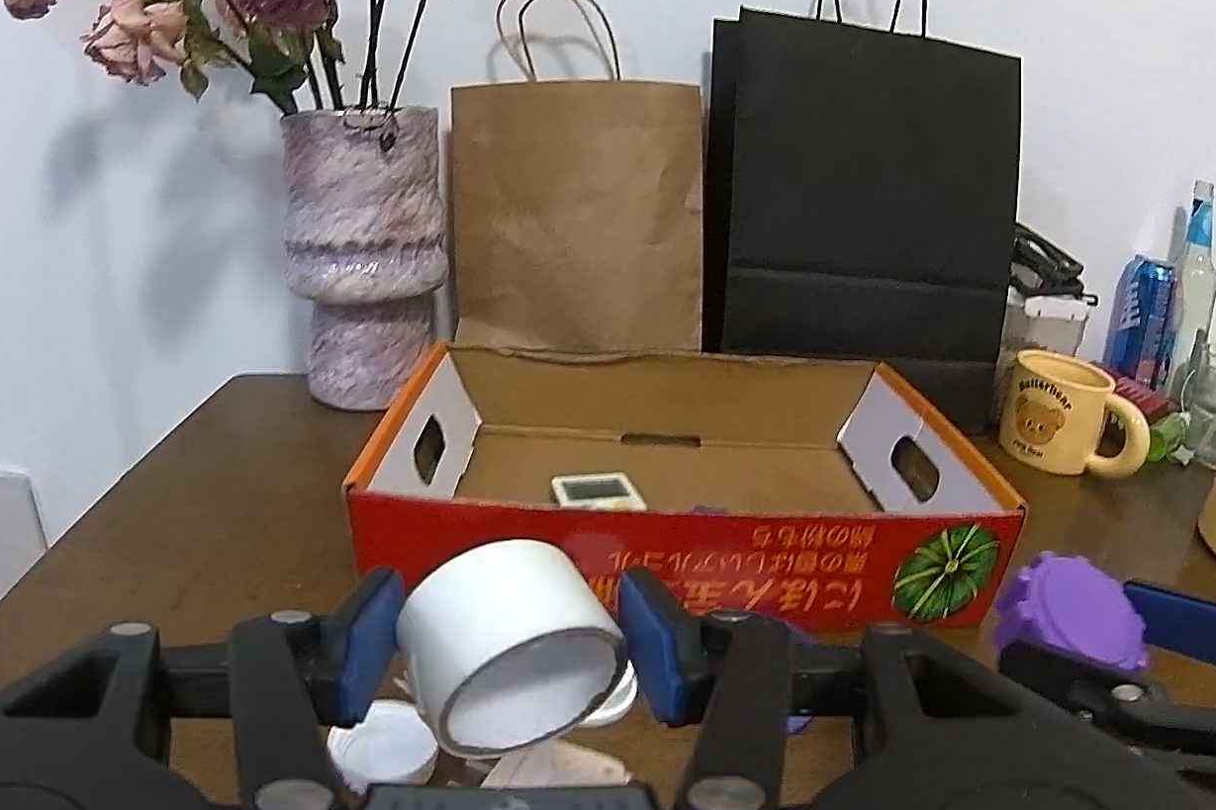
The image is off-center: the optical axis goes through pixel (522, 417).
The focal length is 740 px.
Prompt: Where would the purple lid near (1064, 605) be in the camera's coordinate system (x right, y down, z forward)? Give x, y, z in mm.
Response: 152, 56, 156

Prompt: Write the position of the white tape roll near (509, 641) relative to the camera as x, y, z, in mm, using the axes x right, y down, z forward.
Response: -1, 43, 127

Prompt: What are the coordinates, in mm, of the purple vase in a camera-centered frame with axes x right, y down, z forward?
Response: -107, -138, 522

